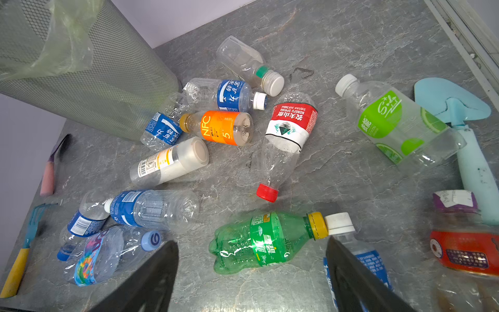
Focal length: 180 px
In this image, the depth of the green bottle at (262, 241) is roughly 21.9 cm.
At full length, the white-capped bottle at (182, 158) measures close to 16.3 cm.
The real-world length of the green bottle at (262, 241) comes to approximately 15.8 cm.
